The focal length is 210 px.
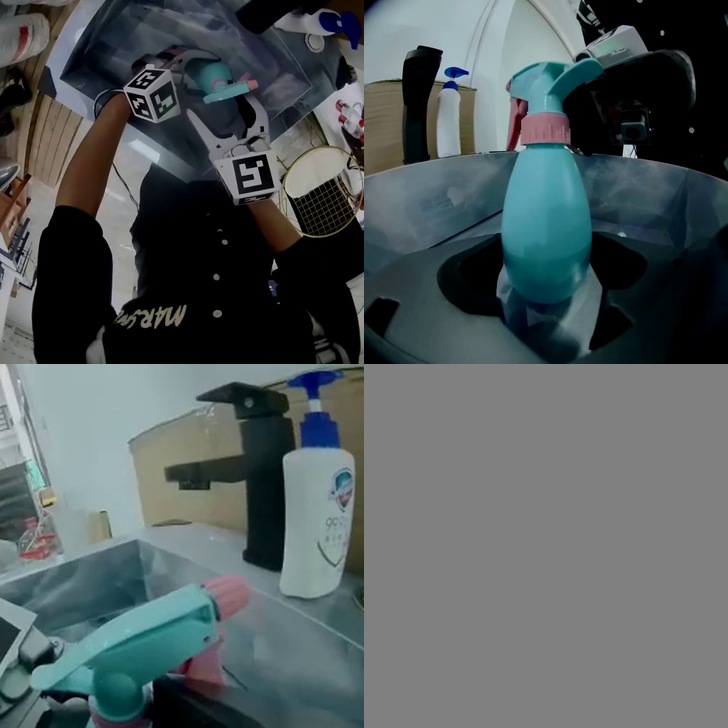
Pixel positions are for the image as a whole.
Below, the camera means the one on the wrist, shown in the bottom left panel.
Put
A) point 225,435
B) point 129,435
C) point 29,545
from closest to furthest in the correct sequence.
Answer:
1. point 225,435
2. point 129,435
3. point 29,545

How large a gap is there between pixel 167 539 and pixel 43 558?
2.079 feet

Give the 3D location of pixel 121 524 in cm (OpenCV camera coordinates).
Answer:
(-23.6, -9.1, 84.4)

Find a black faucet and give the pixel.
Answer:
(252, 477)

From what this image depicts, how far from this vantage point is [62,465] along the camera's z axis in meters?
1.333

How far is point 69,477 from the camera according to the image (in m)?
1.292

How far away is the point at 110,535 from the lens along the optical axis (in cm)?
97.9

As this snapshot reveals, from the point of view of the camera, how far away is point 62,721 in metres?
0.175

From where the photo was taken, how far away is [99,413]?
2.196 feet

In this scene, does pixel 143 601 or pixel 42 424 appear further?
pixel 42 424

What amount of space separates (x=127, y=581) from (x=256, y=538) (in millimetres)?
239

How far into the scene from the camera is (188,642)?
0.075 m

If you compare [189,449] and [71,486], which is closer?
[189,449]

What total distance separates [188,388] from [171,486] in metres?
0.207

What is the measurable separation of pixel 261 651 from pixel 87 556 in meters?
0.279

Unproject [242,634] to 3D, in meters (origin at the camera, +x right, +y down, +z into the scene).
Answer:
(0.071, 0.093, 0.239)

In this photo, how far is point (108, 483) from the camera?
2.678ft

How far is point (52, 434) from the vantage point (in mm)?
1293
